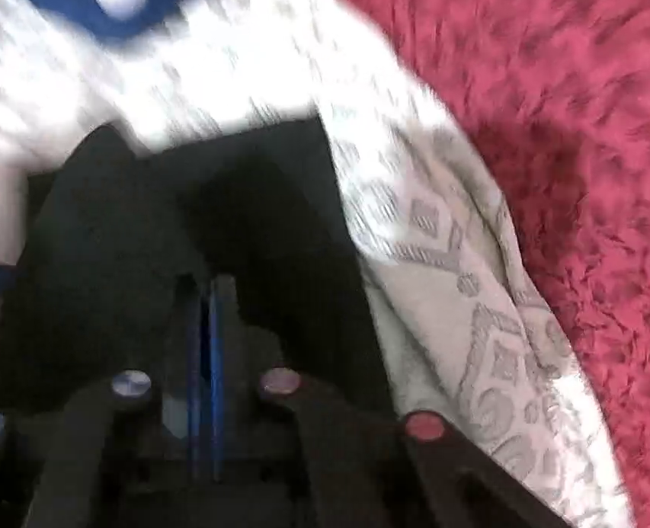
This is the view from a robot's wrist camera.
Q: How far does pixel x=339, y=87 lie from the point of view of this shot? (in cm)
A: 21.8
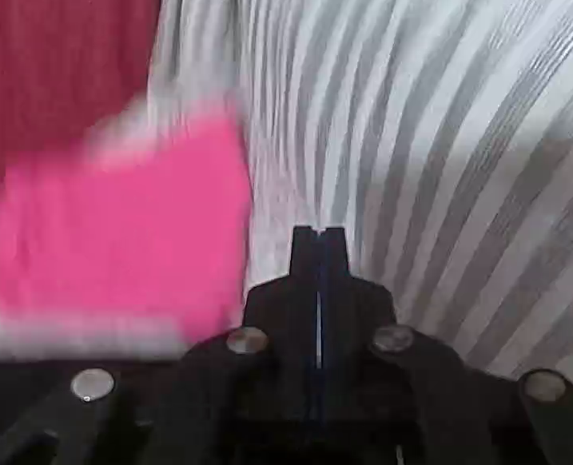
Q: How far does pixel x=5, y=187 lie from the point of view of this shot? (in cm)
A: 52.0
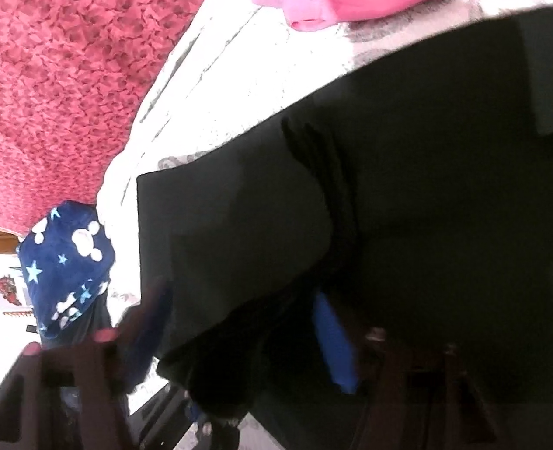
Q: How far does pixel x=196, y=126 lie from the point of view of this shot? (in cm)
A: 21.7
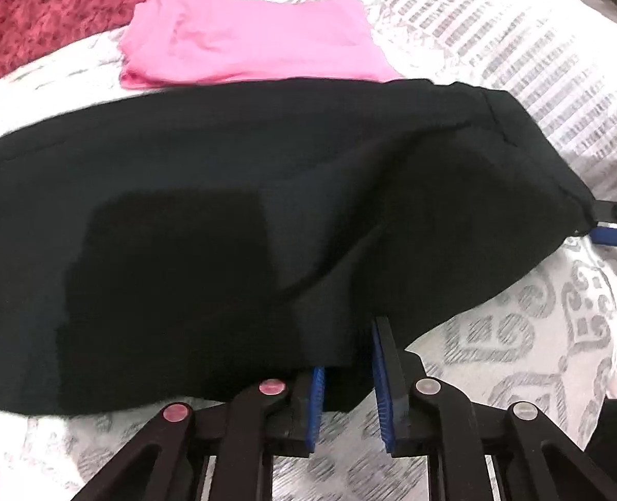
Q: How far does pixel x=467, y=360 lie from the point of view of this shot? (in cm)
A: 14.1
